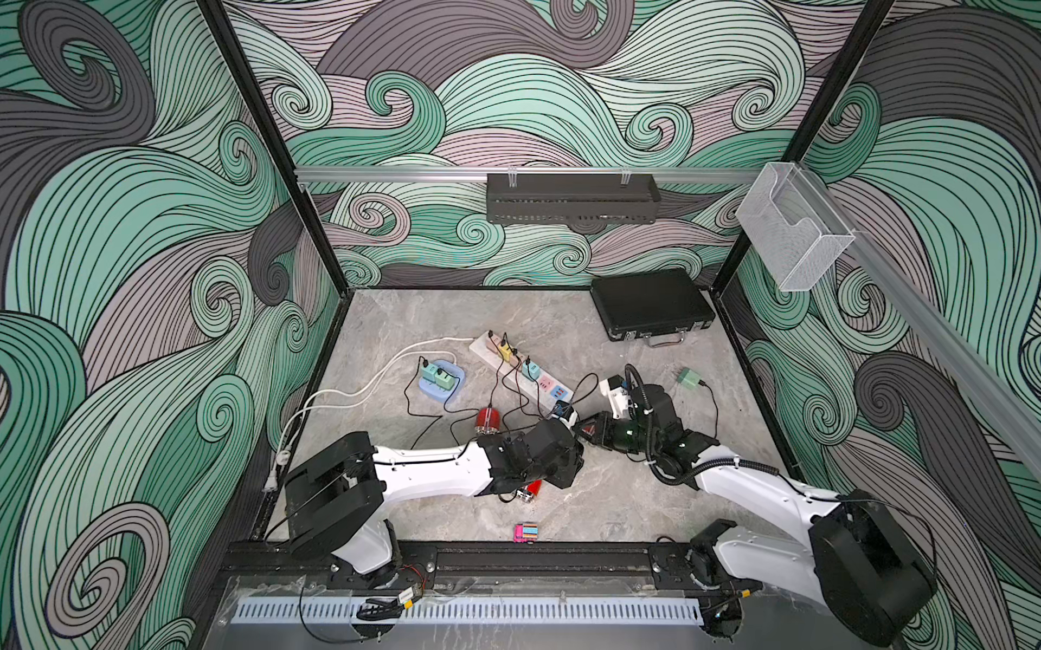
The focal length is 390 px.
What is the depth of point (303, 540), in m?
0.421
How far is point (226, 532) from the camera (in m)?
0.776
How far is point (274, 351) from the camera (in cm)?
93.1
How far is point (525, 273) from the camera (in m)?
1.240
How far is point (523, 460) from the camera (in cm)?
62.2
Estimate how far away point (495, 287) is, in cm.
126.7
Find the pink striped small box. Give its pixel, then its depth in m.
(522, 532), 0.765 m
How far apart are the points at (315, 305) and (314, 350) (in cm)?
13.0
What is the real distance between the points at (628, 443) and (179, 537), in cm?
79.0
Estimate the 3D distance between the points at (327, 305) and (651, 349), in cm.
95.6
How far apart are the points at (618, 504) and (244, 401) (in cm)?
81.6
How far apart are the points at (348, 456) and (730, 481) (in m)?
0.505
